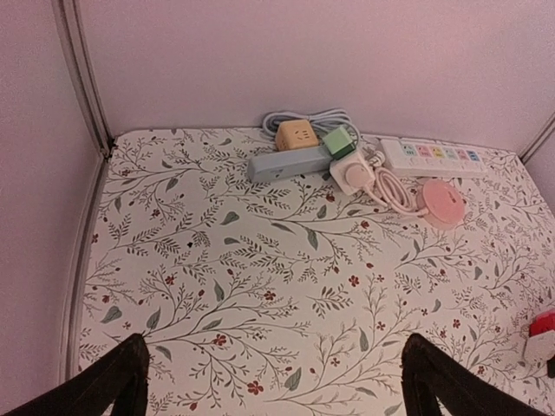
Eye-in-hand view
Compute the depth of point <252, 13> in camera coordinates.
0.381 metres
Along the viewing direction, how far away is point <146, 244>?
0.404 metres
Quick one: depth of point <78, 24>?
0.328 metres
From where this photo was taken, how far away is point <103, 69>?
0.412 metres
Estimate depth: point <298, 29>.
0.412 metres
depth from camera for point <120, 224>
0.416 metres
